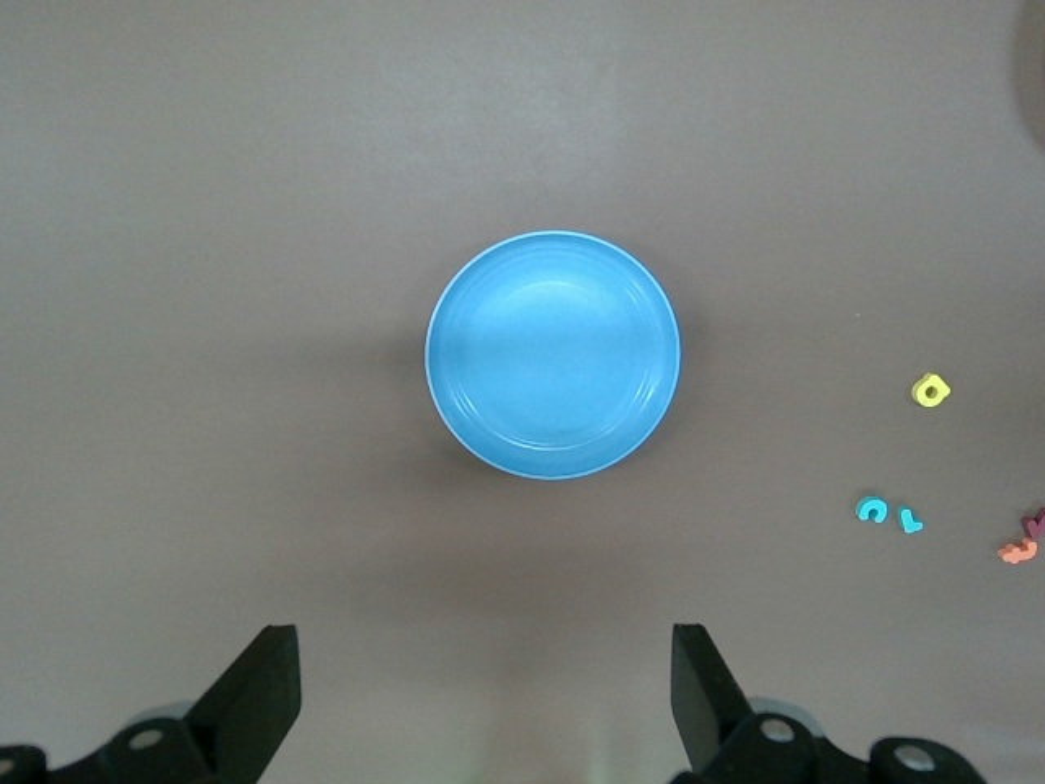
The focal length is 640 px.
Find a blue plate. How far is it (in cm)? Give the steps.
Location: (552, 342)
Endpoints: (463, 444), (641, 266)
Size in pixels = sqrt((641 - 463)^2 + (444 - 266)^2) = 252 px
Physical size: about 19.7 cm
Depth = focal length * physical size / size in pixels = 640 * 19.7 / 252 = 50.0 cm
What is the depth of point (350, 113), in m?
0.461
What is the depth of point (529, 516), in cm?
55.5
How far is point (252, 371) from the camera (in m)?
0.513
